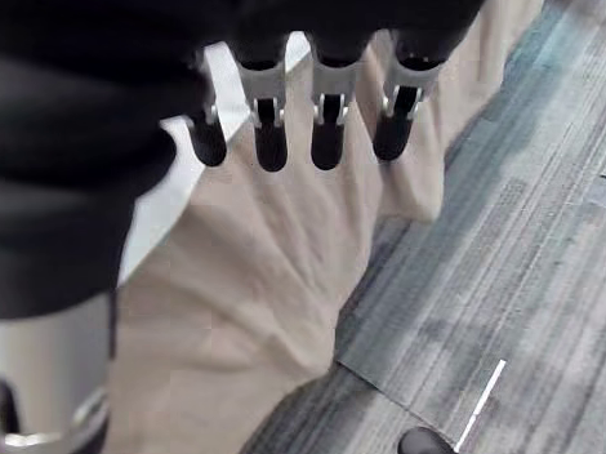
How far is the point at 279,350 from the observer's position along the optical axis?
0.315 metres

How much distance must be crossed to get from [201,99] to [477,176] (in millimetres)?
731

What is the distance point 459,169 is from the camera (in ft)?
2.402

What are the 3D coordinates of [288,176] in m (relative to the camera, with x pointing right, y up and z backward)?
(-0.010, 0.035, -0.280)

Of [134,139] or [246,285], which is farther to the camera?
[246,285]

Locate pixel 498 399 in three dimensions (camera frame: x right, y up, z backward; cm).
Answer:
(27.5, -24.2, -54.5)

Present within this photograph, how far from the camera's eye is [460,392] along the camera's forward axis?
22.13 inches

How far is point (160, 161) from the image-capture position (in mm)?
66

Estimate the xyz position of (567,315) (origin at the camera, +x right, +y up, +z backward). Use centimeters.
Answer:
(39.0, -13.0, -57.1)

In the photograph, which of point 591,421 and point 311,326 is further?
point 591,421

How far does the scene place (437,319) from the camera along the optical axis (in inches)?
24.29

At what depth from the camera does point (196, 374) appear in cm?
27.3

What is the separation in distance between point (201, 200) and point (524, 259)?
0.573 metres

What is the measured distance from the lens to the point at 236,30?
0.073m

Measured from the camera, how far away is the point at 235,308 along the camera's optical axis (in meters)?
0.272

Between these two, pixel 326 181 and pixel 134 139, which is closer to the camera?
pixel 134 139

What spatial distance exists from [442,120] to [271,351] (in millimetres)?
299

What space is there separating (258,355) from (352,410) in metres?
0.355

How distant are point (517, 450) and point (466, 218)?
35.7 centimetres

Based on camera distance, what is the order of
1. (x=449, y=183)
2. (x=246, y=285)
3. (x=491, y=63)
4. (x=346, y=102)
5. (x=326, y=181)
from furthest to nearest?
(x=449, y=183), (x=491, y=63), (x=326, y=181), (x=246, y=285), (x=346, y=102)

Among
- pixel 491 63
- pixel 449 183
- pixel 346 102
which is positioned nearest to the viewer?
pixel 346 102

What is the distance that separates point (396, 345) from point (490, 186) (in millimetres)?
327

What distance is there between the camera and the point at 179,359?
25.6 centimetres
